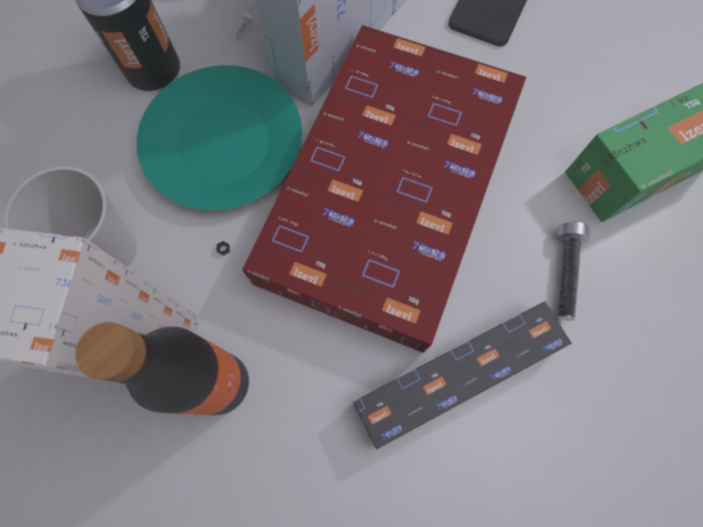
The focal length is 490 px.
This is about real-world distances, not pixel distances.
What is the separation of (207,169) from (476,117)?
0.29 meters

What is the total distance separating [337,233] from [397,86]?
0.17m

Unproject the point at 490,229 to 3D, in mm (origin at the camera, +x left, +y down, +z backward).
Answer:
(-147, -36, -525)

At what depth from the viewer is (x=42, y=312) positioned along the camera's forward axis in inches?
10.54

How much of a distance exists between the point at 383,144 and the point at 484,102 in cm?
11.5

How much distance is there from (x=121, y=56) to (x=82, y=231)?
189 mm

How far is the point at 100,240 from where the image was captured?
1.422ft

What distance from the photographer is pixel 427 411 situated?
43.1cm

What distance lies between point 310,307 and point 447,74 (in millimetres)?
282

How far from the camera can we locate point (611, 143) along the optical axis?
1.544 ft

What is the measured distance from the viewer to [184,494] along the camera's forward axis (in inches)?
17.61

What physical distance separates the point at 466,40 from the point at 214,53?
1.000 feet

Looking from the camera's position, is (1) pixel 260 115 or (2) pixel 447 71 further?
(1) pixel 260 115

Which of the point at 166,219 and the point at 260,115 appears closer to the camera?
the point at 166,219

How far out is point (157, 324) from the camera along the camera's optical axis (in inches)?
15.64

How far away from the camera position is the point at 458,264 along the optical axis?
0.46 meters

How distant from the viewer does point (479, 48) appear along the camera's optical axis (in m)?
0.60

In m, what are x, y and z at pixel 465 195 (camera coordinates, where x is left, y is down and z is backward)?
(-0.110, -0.065, -0.477)

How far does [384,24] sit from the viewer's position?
1.986 ft

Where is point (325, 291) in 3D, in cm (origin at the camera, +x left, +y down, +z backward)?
(2.3, 2.5, -44.9)

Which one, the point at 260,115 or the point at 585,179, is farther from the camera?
the point at 260,115
